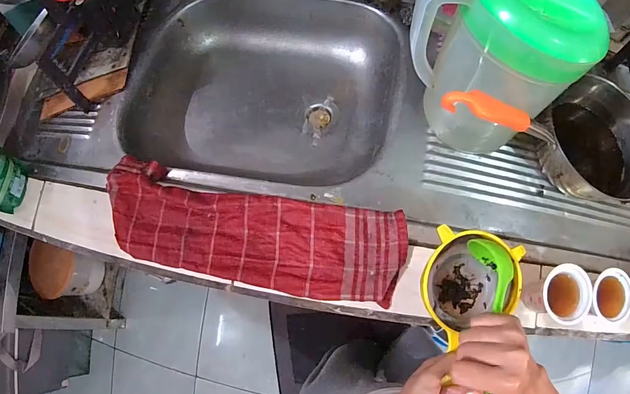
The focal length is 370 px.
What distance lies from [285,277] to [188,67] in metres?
0.48

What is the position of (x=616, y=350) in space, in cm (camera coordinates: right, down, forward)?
(130.3, 66.8, 112.9)

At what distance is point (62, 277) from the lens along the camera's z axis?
38.83 inches

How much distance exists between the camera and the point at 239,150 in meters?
0.66

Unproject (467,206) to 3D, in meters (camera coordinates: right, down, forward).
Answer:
(0.206, 0.011, 0.479)

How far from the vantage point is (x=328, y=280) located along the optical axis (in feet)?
1.46

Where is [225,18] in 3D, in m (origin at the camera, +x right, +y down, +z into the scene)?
(-0.200, -0.370, 0.698)

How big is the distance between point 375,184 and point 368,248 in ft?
0.30

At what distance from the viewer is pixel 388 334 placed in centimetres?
112.4

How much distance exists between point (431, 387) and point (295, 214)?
267mm

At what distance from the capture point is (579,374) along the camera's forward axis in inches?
45.00

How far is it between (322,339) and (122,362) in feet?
2.88

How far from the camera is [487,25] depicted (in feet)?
0.95

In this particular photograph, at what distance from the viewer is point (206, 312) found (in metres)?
1.32

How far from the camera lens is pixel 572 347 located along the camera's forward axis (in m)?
1.18

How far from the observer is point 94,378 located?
1.29 meters
